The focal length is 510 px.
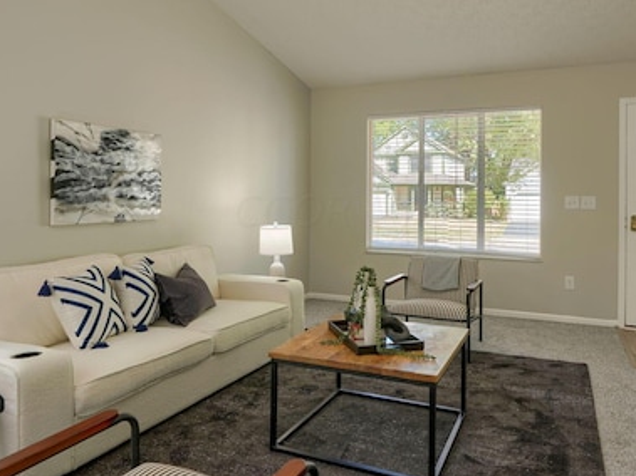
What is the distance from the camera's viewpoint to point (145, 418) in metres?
2.67

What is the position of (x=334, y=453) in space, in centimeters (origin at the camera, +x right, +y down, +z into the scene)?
(8, 102, 247)

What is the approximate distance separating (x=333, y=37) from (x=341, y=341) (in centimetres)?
305

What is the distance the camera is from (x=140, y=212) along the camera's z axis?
3684 millimetres

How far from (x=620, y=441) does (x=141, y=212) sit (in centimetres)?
323

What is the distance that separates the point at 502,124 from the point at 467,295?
208cm

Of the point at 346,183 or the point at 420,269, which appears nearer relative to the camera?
the point at 420,269

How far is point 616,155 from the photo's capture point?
4459mm

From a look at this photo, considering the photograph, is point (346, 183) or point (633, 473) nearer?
point (633, 473)

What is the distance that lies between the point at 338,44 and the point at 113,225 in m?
2.62

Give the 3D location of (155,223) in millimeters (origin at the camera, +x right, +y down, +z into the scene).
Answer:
(-1203, -114, 3846)

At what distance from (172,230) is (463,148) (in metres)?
2.98

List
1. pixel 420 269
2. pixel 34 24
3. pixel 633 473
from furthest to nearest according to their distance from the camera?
pixel 420 269
pixel 34 24
pixel 633 473

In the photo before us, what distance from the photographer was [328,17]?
4.25 metres

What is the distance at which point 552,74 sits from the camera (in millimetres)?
4649

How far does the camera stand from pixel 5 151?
2845 mm

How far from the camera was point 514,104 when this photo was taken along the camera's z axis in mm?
4823

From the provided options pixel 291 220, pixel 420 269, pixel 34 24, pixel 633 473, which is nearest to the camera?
pixel 633 473

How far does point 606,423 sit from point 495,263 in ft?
7.93

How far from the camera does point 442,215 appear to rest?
5300 mm

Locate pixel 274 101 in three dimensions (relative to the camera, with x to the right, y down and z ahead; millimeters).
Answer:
(-437, -1395, 5126)

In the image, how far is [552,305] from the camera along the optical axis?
481cm

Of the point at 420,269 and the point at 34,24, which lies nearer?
the point at 34,24
